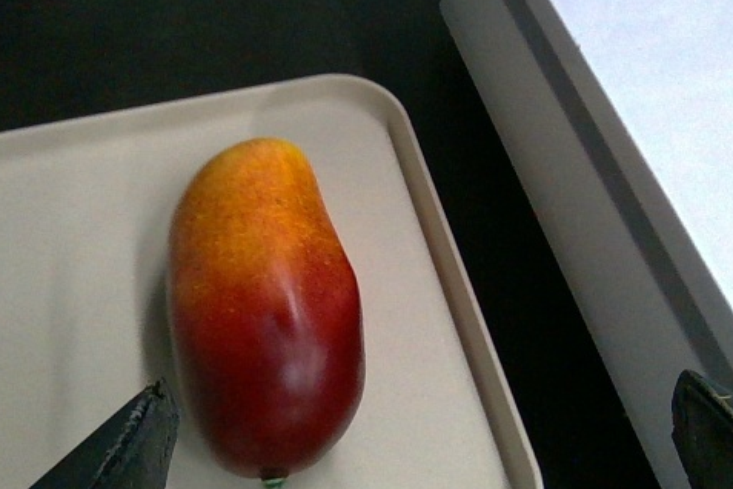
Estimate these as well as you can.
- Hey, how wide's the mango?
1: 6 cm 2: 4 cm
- 1
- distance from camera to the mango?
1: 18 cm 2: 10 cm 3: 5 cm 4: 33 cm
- 1
